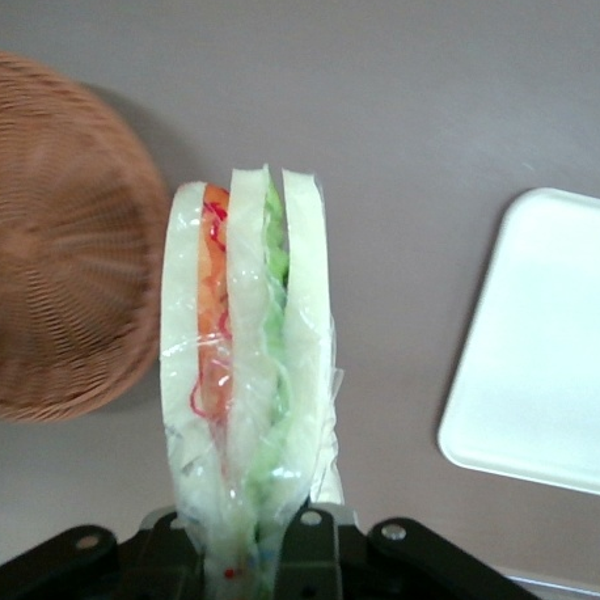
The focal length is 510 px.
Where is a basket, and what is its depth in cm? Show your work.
Position in the image: (13, 237)
Endpoints: (36, 63), (36, 419)
Size in the image = 419 - 63 = 356 px
Real size: about 28.5 cm
Depth = focal length * real size / size in the image = 510 * 28.5 / 356 = 40.8 cm
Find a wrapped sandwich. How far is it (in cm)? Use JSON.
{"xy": [245, 368], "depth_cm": 11.9}
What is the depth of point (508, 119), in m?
0.41
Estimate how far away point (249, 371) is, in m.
0.12
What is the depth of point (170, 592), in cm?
8.6
